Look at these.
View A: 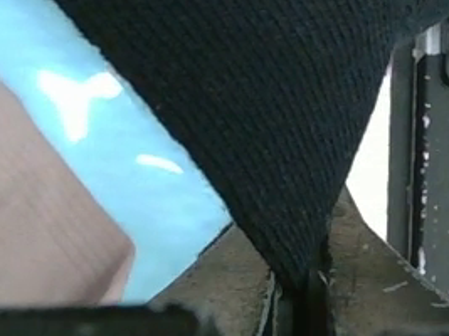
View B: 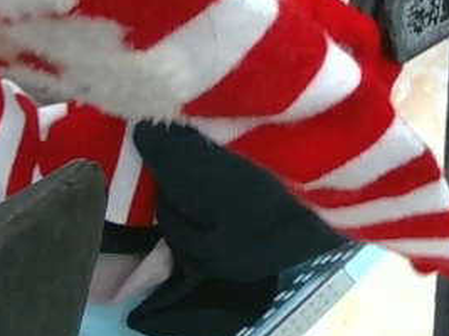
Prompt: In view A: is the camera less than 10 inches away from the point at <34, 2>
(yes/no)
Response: no

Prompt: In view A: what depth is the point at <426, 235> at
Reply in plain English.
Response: 18.5 inches, roughly.

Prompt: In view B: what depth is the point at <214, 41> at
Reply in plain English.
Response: Looks like 3.7 inches.

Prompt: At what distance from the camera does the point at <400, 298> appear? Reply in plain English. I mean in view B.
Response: The camera is 17.9 inches from the point at <400, 298>.

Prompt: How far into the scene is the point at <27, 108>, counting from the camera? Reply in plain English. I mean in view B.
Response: 15.4 inches.

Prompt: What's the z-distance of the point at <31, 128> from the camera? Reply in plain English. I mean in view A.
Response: That's 17.1 inches.

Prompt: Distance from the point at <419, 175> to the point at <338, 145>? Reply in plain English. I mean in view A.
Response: ~16.0 inches

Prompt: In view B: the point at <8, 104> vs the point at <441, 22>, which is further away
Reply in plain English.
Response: The point at <8, 104> sits farther back.

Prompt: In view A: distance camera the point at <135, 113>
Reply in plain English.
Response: The point at <135, 113> sits about 17.8 inches away.

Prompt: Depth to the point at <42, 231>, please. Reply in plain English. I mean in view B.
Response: It's about 4.8 inches away.

